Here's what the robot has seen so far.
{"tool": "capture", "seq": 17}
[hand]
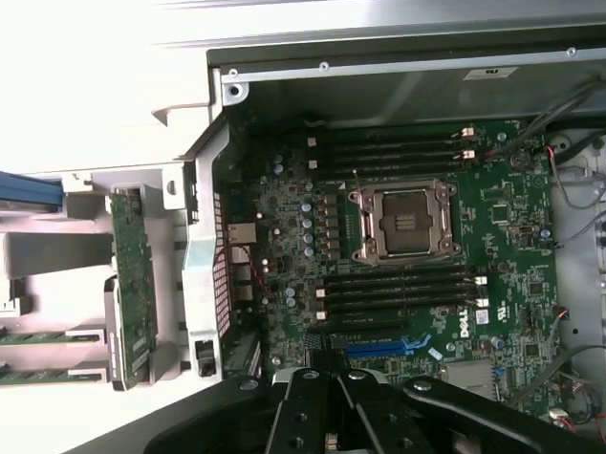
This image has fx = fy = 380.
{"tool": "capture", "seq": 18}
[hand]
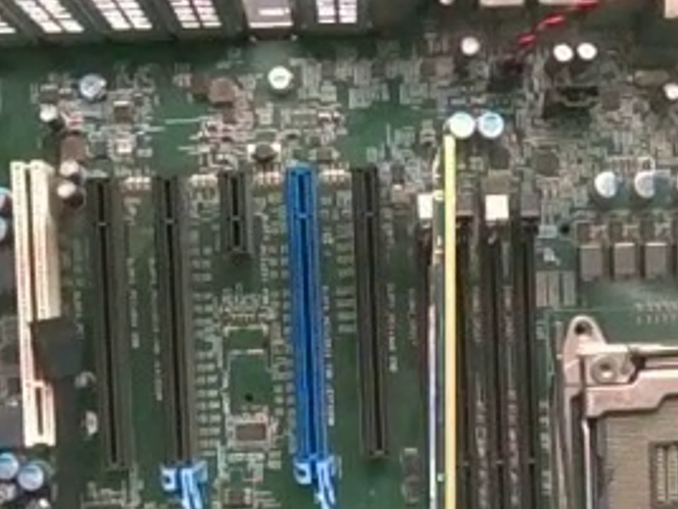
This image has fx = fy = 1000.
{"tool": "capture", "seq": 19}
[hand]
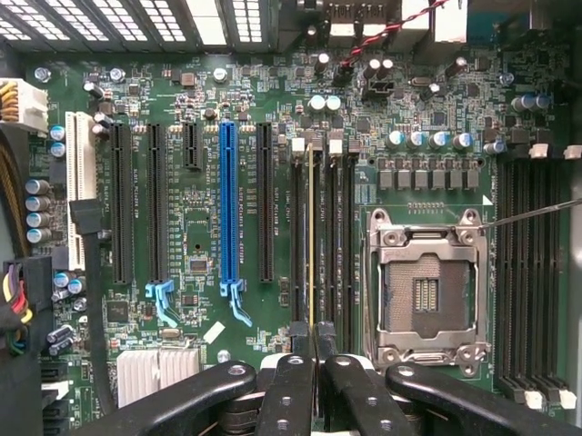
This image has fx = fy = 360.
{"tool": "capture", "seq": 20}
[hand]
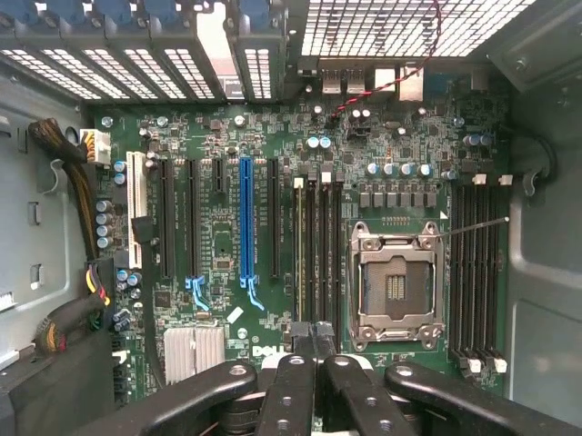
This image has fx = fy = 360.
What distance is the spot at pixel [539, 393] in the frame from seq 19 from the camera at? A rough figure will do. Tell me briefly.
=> Roughly 205 millimeters from the viewpoint.
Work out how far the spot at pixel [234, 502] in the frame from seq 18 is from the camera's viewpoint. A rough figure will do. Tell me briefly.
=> About 313 millimeters.
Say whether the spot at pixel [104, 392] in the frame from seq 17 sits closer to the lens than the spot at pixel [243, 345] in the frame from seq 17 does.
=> no
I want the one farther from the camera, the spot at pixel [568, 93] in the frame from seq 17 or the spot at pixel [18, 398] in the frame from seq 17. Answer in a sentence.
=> The spot at pixel [18, 398] in the frame from seq 17 is deeper.
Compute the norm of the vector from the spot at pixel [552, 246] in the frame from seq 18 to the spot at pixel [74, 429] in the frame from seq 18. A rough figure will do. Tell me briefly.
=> Roughly 161 millimeters.
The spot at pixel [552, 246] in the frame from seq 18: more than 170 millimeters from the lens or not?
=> yes
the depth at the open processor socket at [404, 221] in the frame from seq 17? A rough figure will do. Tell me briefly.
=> Roughly 352 millimeters.
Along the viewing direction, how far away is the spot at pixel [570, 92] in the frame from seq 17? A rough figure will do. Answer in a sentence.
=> I'd say 290 millimeters.
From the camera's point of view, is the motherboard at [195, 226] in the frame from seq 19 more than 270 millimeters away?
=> no
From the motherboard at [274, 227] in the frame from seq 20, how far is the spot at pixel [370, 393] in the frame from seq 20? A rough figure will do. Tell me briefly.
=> roughly 191 millimeters
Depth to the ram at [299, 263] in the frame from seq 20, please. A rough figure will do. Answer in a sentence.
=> It's about 279 millimeters away.
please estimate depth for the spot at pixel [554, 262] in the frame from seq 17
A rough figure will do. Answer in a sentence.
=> The depth is 356 millimeters.
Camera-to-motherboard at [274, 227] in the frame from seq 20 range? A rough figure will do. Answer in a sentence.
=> It's about 272 millimeters away.
